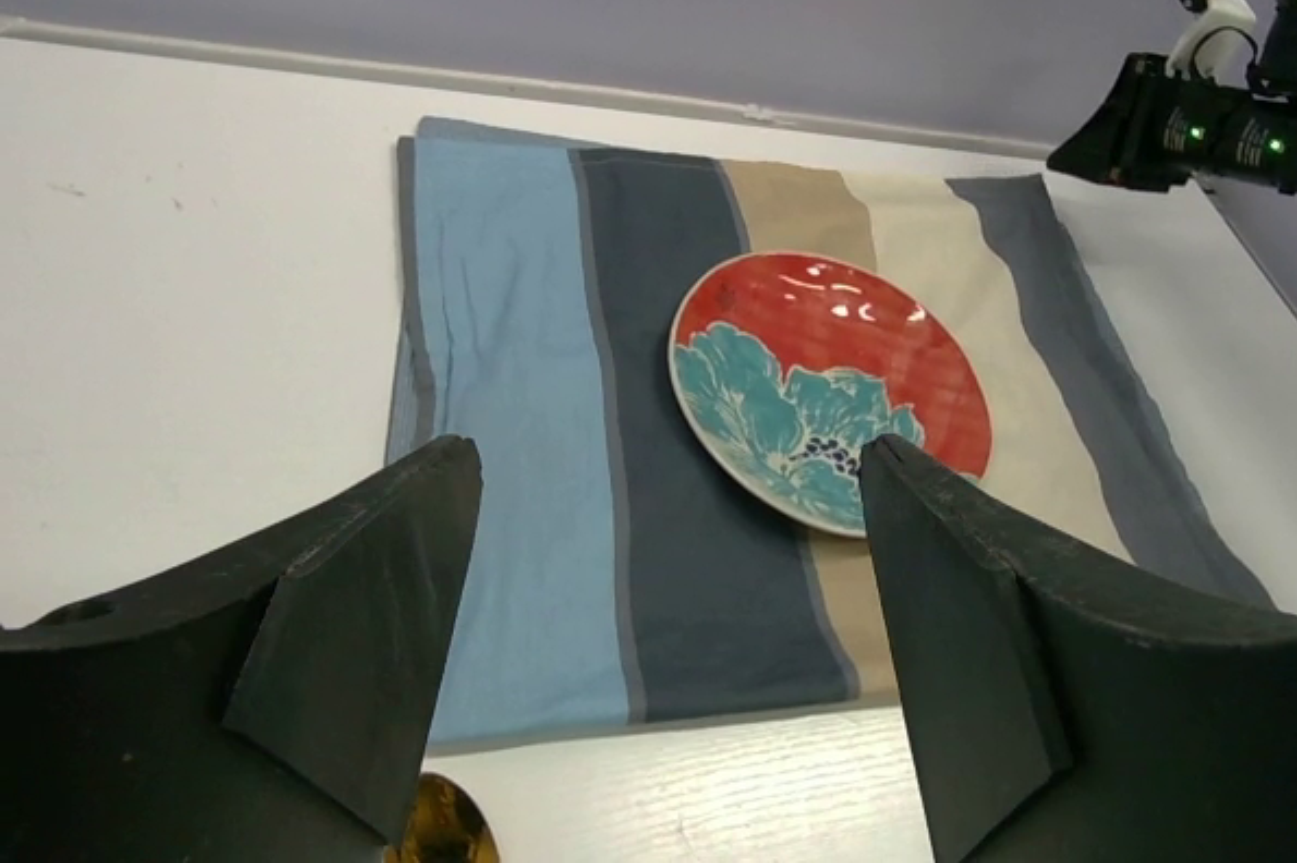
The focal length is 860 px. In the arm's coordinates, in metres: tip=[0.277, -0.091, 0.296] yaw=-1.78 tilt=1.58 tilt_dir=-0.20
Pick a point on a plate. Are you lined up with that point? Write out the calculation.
Plate: pixel (840, 362)
Spot straight below the gripper: (503, 804)
Gap right in the image ≈ 0.180 m
Gap up in the image ≈ 0.273 m
Image right, in the arm's axes = (cos(yaw), sin(yaw)) = (cos(-1.78), sin(-1.78)) = (-0.208, -0.978)
Image up, in the arm's axes = (-sin(yaw), cos(yaw)) = (0.978, -0.208)
Move = gap right * image right + gap up * image up = 0.180 * (-0.208, -0.978) + 0.273 * (0.978, -0.208) = (0.230, -0.233) m
Target = tip + move = (0.277, -0.091) + (0.230, -0.233) = (0.507, -0.324) m
Distance to move = sqrt(0.230^2 + (-0.233)^2) = 0.327 m
Lined up (within 0.02 m)? 0.327 >= 0.02, so no
